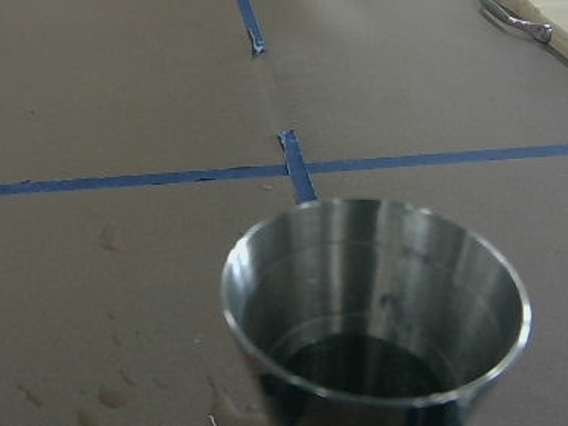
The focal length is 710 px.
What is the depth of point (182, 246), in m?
0.31
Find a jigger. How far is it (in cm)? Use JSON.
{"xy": [374, 313], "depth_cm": 19.3}
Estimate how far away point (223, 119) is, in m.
0.41
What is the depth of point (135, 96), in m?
0.44
